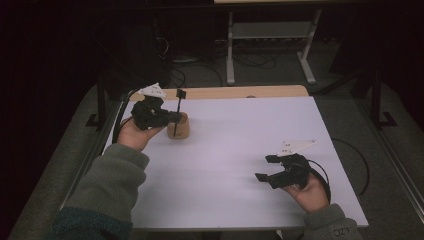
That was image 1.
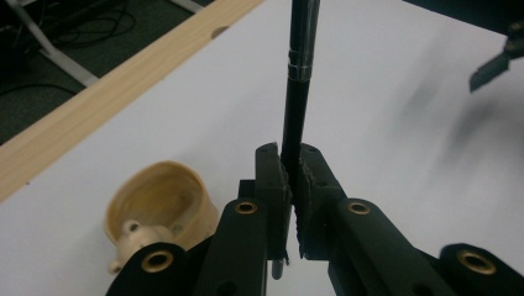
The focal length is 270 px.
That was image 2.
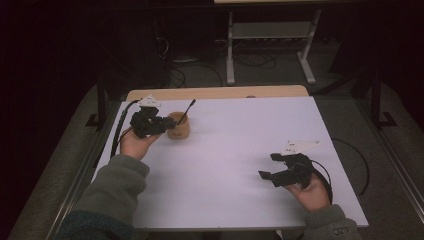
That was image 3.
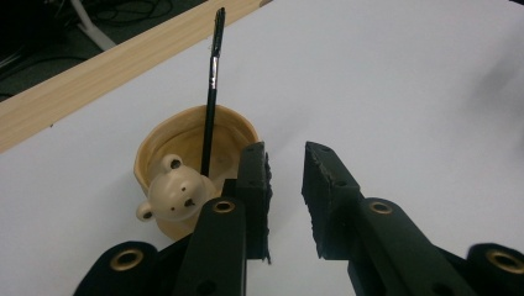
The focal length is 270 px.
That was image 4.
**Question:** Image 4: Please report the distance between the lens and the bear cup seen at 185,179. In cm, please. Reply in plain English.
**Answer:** The bear cup seen at 185,179 sits about 12.9 cm away.

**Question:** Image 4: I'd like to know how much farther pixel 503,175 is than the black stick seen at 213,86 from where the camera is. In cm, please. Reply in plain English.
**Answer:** 7.4 cm more distance.

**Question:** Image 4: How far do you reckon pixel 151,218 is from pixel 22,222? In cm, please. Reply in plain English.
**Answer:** Estimated: 16.9 cm.

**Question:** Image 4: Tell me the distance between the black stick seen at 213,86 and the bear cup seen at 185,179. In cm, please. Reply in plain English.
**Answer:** I'd say 7.3 cm.

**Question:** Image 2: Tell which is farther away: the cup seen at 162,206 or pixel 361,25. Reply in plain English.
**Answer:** That would be pixel 361,25.

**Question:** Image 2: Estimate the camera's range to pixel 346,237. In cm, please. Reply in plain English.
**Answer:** It's roughly 6.4 cm from the lens.

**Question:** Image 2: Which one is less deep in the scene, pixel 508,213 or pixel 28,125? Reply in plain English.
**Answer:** Pixel 508,213.

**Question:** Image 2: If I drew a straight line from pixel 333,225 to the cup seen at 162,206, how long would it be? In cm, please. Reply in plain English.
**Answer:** About 21.0 cm.

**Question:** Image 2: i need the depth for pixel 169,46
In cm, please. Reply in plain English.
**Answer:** 44.6 cm.

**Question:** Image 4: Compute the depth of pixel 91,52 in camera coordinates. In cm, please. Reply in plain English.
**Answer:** Approximately 134.4 cm.

